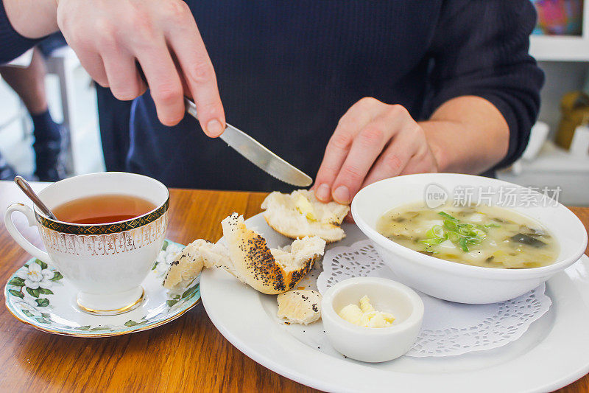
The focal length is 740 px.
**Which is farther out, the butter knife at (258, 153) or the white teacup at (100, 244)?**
butter knife

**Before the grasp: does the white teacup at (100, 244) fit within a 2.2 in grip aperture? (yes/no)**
No

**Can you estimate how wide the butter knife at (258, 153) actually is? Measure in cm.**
1.6

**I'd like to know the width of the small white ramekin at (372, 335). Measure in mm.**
62

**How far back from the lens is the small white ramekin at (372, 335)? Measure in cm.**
43.4

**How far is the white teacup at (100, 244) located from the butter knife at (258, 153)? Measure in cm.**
16.4

